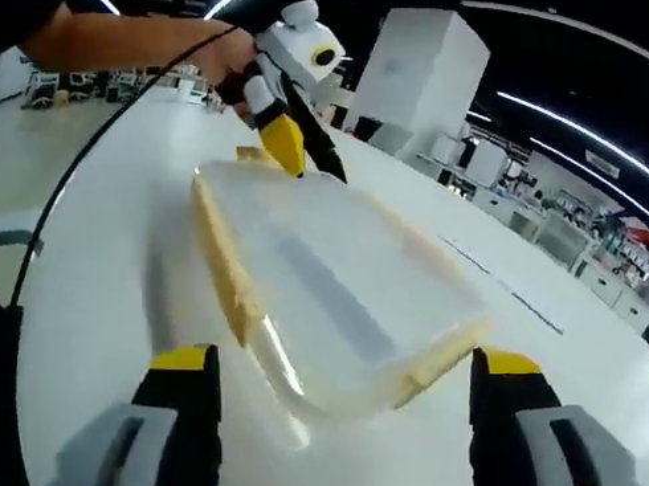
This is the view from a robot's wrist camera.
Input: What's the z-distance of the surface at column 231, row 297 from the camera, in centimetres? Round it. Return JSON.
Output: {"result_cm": 11}
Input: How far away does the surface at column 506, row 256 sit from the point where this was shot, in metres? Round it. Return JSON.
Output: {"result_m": 0.55}
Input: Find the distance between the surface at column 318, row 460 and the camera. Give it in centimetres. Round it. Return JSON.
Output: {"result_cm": 11}
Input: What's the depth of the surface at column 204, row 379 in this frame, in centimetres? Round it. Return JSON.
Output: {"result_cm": 8}
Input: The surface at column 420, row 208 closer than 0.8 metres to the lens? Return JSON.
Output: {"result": true}
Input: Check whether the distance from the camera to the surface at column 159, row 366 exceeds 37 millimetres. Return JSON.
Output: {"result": true}
